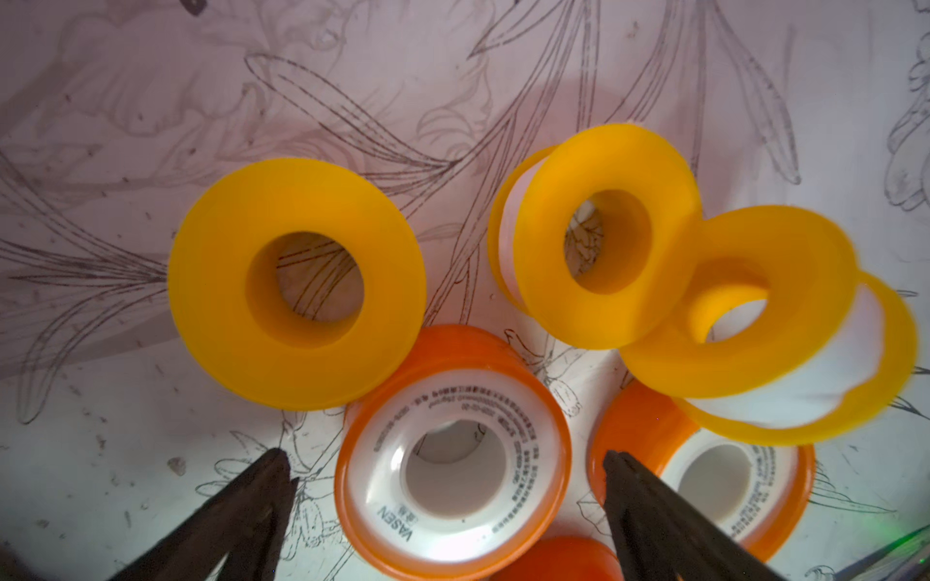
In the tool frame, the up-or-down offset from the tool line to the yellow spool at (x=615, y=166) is 0.08 m up.
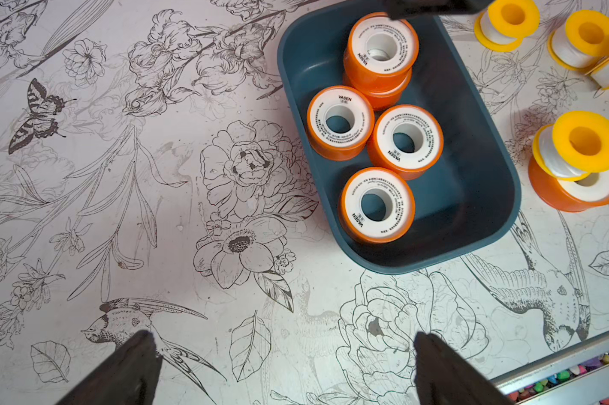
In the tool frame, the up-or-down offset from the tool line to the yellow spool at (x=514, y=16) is 0.10 m up.
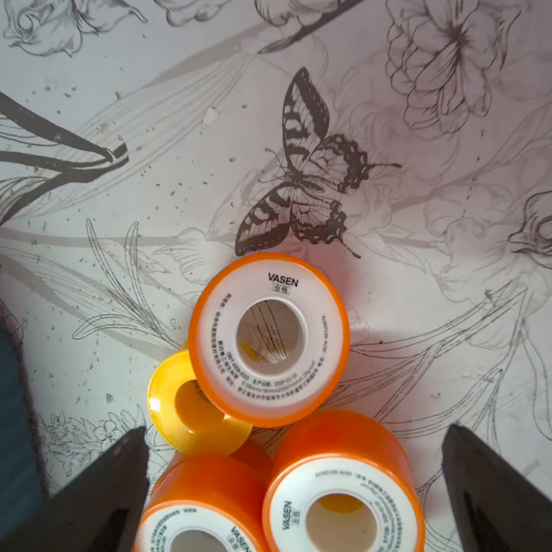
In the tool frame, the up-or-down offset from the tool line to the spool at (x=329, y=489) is 0.05 m down.
